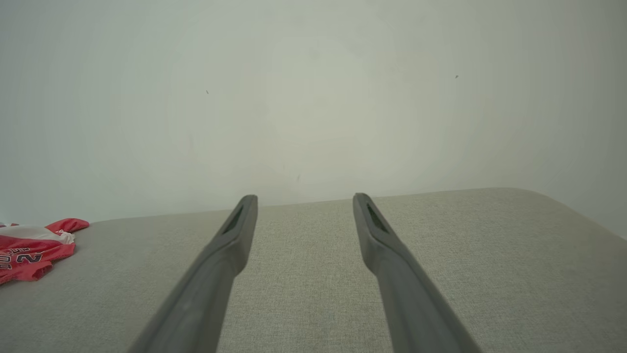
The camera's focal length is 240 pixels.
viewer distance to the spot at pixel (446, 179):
59.7 centimeters
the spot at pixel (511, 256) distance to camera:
27.7 centimeters
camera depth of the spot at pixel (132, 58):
56.5 centimeters
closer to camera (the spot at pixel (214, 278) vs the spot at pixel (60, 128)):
the spot at pixel (214, 278)
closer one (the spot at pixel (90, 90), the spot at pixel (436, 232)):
the spot at pixel (436, 232)
